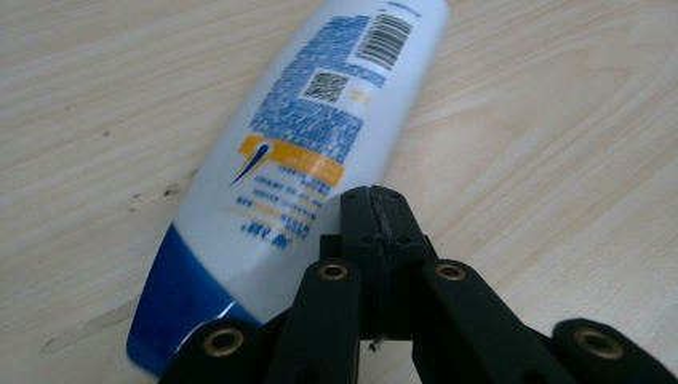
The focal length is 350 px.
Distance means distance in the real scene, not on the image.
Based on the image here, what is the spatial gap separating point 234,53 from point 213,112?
0.035 metres

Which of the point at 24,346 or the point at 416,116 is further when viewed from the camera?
the point at 416,116

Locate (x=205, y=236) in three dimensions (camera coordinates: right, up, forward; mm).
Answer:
(-43, -14, 110)

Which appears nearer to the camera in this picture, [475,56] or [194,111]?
[194,111]

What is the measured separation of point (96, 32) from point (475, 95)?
0.188 m

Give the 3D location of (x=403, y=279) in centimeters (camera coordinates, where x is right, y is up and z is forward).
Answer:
(1.5, -2.0, 7.8)

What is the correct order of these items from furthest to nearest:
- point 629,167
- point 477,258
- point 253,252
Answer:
point 629,167
point 477,258
point 253,252

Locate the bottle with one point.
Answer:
(296, 151)

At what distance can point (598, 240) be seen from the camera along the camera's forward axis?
145 mm

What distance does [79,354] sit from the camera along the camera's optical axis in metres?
0.115

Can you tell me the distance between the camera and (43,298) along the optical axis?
0.395 ft

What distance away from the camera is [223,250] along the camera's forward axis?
0.108m

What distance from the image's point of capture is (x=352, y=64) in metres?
0.132

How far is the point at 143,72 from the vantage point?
0.160m

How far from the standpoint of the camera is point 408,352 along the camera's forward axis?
4.58 inches

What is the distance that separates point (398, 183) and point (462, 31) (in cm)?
10.1

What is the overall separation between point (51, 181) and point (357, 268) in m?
0.136

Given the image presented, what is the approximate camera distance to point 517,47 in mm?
185
